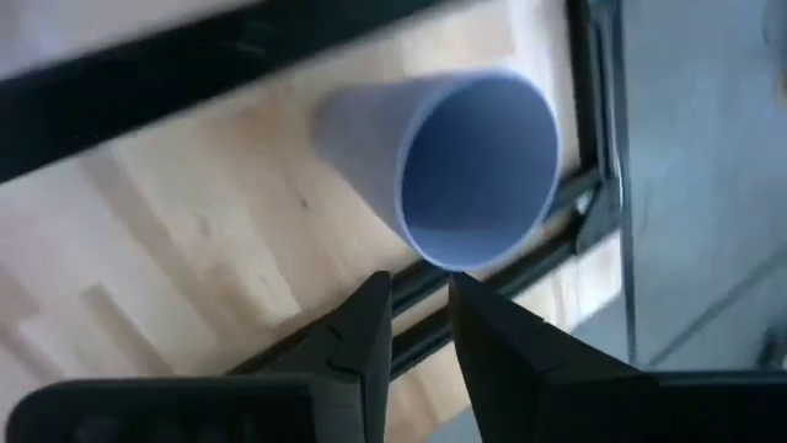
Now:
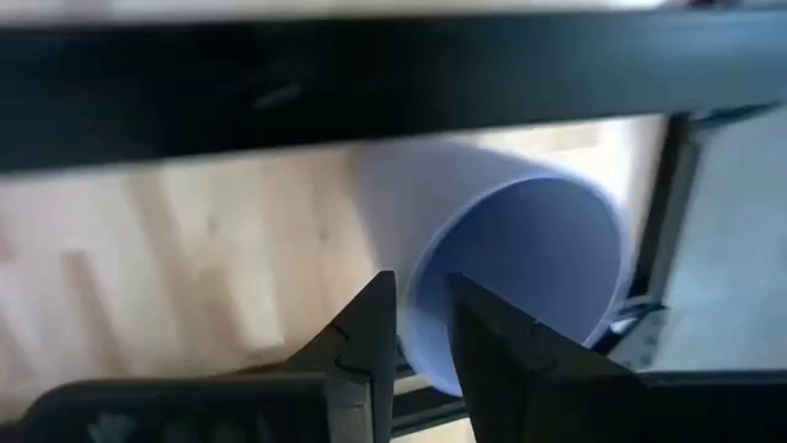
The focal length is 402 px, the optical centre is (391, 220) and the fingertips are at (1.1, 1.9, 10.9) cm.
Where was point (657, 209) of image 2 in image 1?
[581, 84]
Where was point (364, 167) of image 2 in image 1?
[320, 128]
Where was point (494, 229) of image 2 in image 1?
[446, 144]
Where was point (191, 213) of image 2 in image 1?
[179, 221]
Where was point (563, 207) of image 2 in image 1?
[495, 107]
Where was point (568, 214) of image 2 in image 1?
[501, 113]
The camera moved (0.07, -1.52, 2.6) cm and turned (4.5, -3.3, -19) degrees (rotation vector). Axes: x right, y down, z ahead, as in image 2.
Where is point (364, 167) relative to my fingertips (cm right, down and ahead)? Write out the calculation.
Same point in image 1: (320, 128)
Lens distortion: small, but the point shifts too little to triangulate reliably
Depth by eye ≈ 21.7 cm
Right of the camera = (x - centre x) * depth / focal length = (364 - 391) * 21.7 / 402 = -1.5 cm
Down from the camera = (y - centre y) * depth / focal length = (167 - 220) * 21.7 / 402 = -2.9 cm
From the fingertips = (right, down, depth) - fingertips = (-1.5, -2.9, 21.7) - (1.1, 1.9, 10.9) = (-2.6, -4.8, 10.8) cm
If I closed now, would that point be between the fingertips? no
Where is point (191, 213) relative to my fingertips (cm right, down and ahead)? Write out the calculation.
Same point in image 1: (179, 221)
Lens distortion: small
Corrected for the turn = (179, 221) rotated by (-4.5, 3.3, 19) degrees = (214, 188)
Parallax in y = 188 - 213 = -25 px
Pixels from centre = 188 - 220 = -32 px
Depth = (focal length * move down - pixels from centre * move ahead) / parallax = (402 * (-1.52) - (-32) * 2.6) / (-25) = (-611.04 - (-83.2)) / (-25) = -527.84 / (-25) = 21.1 cm
Right of the camera = (x - centre x) * depth / focal length = (191 - 391) * 21.1 / 402 = -10.5 cm
Down from the camera = (y - centre y) * depth / focal length = (213 - 220) * 21.1 / 402 = -0.4 cm
From the fingertips = (right, down, depth) - fingertips = (-10.5, -0.4, 21.1) - (1.1, 1.9, 10.9) = (-11.6, -2.3, 10.2) cm
If I closed now, would that point be between the fingertips? no
